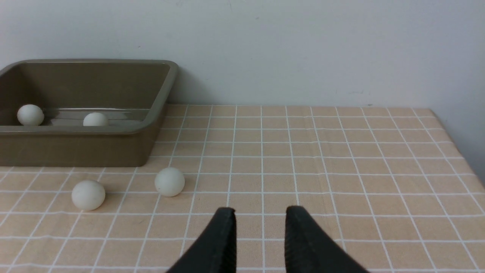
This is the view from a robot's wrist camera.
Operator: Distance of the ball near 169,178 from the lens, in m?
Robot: 0.463
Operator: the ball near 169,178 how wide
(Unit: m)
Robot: 0.040
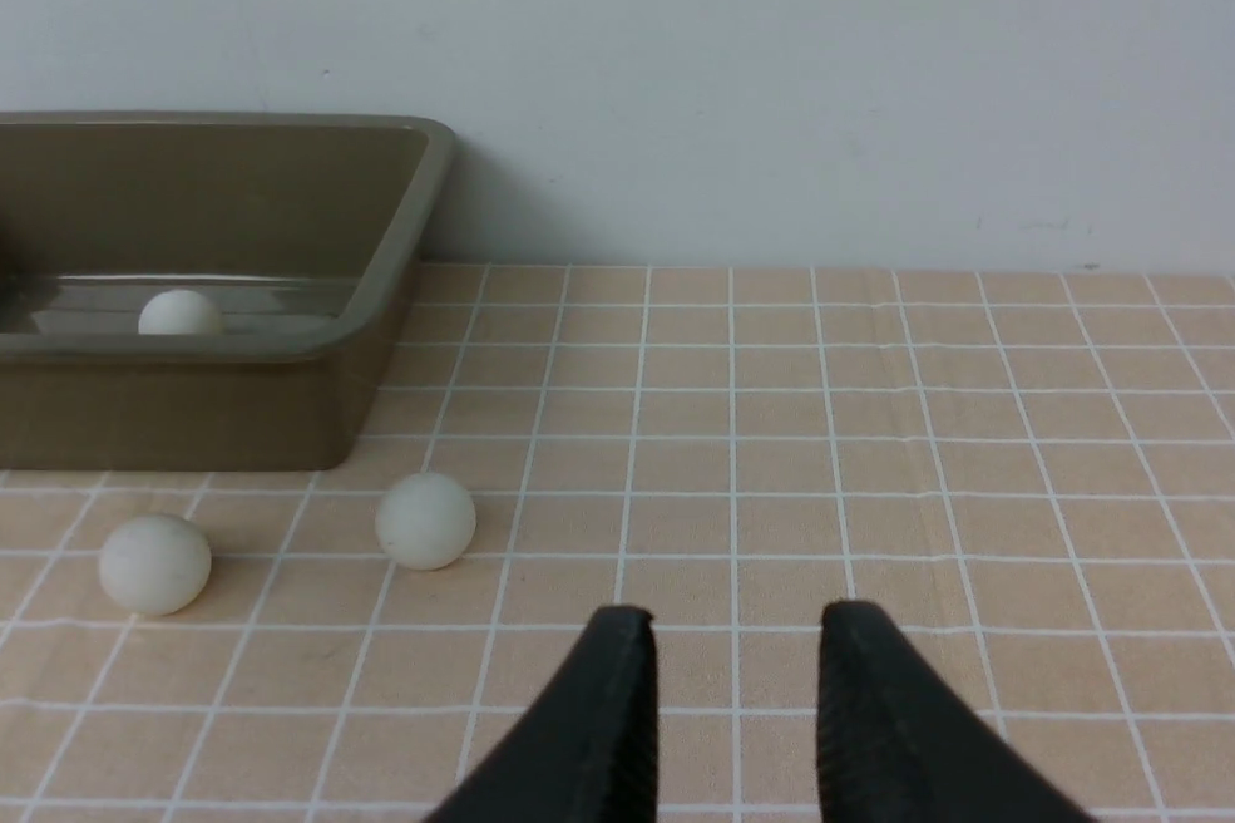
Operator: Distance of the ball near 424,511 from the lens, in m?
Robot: 0.462
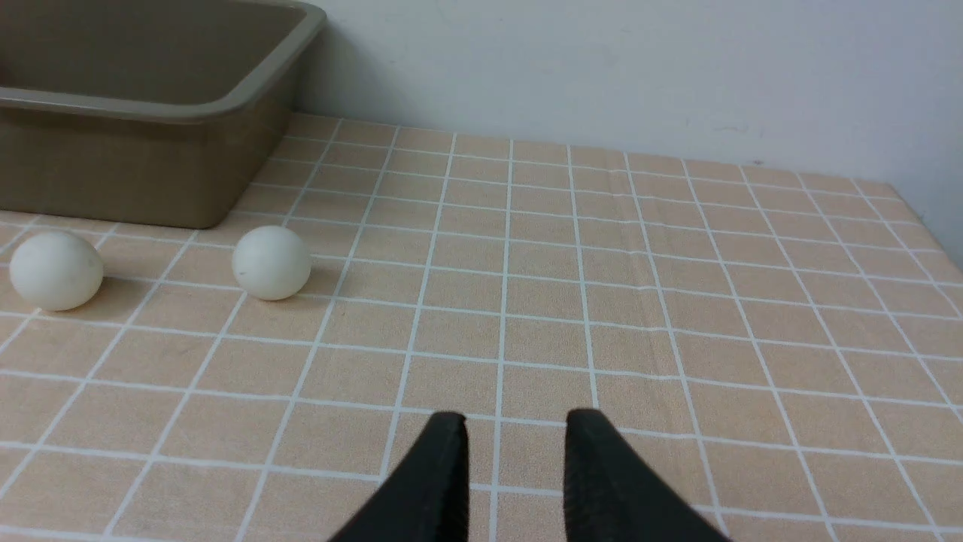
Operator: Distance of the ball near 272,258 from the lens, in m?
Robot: 0.361
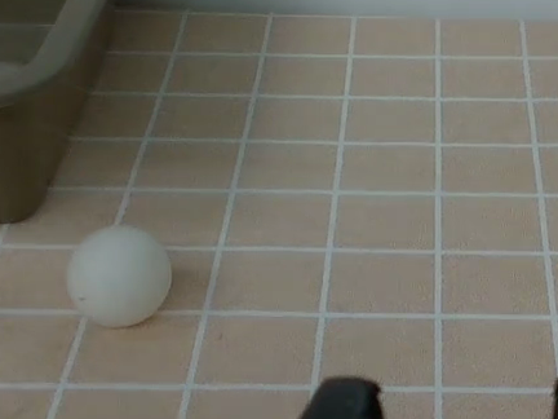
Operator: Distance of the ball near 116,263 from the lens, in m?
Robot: 0.459
